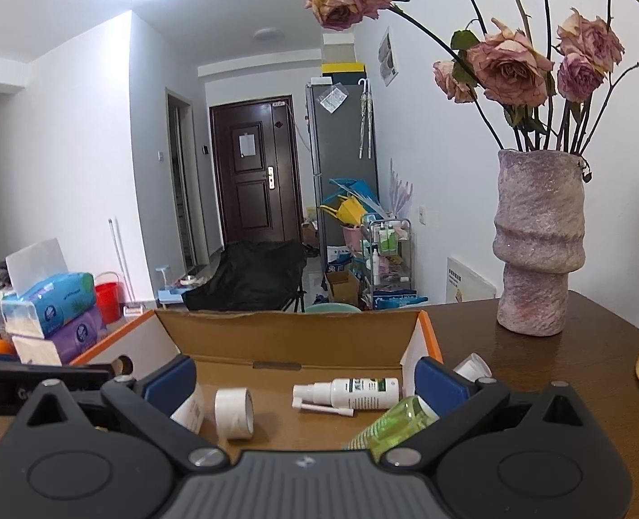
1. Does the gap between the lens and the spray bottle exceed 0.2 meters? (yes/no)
Yes.
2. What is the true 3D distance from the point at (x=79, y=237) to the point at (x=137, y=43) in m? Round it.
About 1.8 meters.
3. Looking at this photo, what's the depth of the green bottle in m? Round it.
About 0.2 meters.
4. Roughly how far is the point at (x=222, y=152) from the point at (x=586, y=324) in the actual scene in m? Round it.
About 4.7 meters.
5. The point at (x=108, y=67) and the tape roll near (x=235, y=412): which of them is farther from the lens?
The point at (x=108, y=67).
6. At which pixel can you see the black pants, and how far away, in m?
Can't see any black pants.
